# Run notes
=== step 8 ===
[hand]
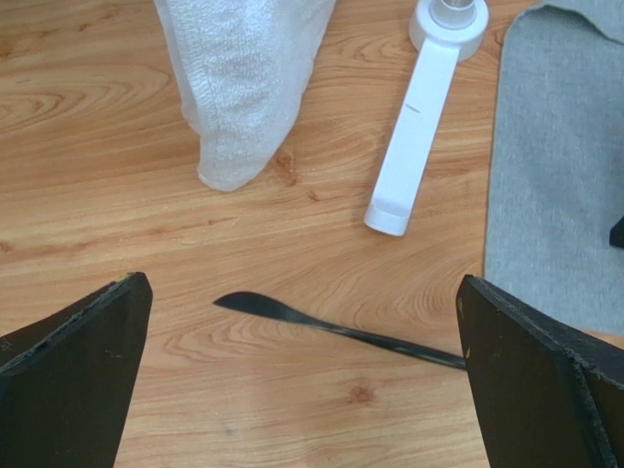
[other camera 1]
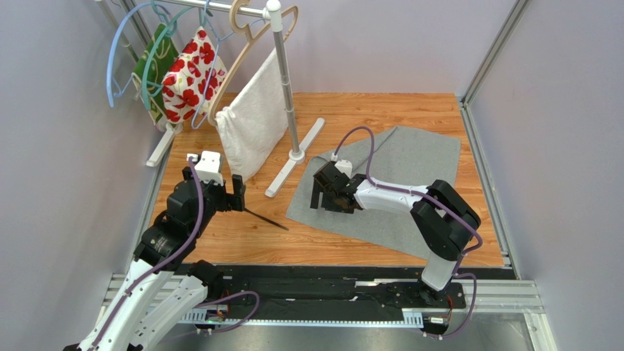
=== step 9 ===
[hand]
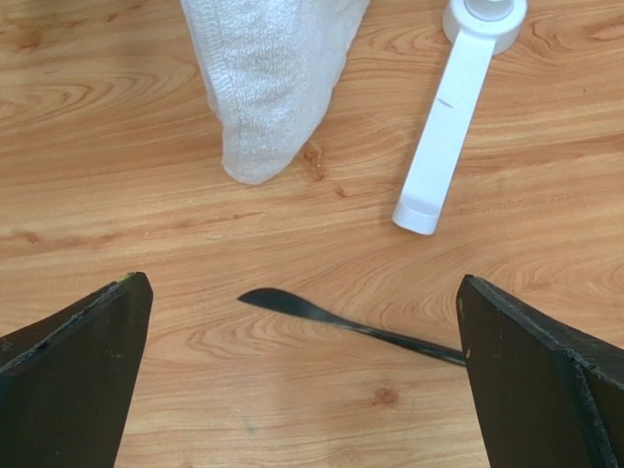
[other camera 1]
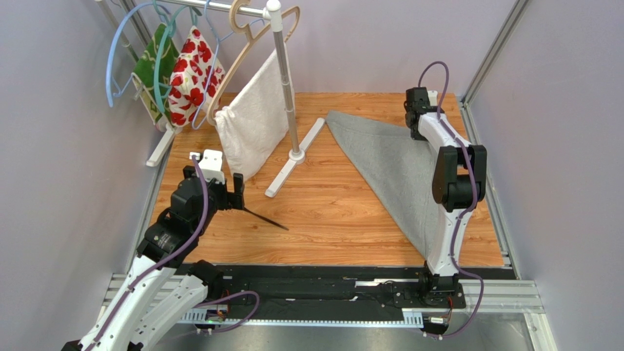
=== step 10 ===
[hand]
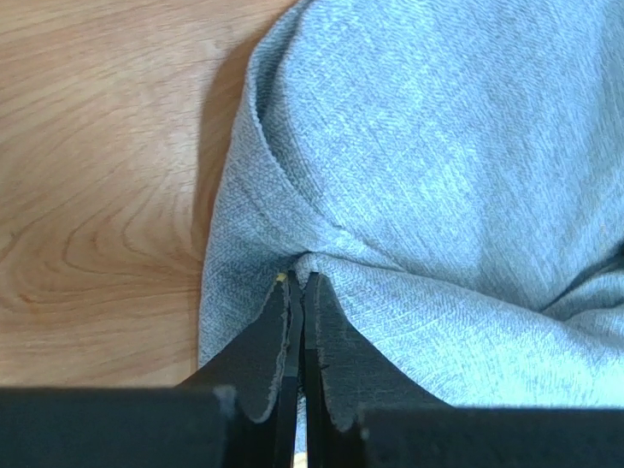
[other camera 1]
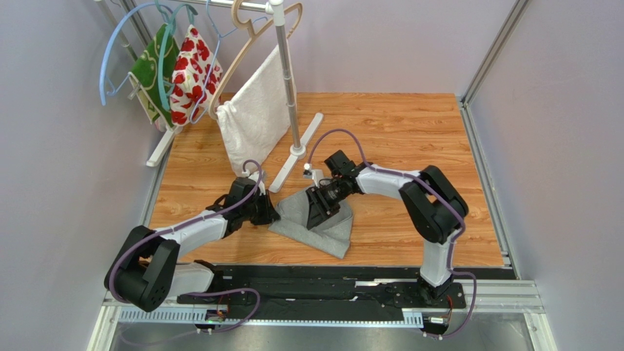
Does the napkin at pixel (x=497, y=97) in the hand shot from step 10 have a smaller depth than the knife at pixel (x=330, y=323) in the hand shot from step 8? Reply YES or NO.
YES.
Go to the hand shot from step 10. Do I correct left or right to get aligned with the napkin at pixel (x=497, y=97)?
right
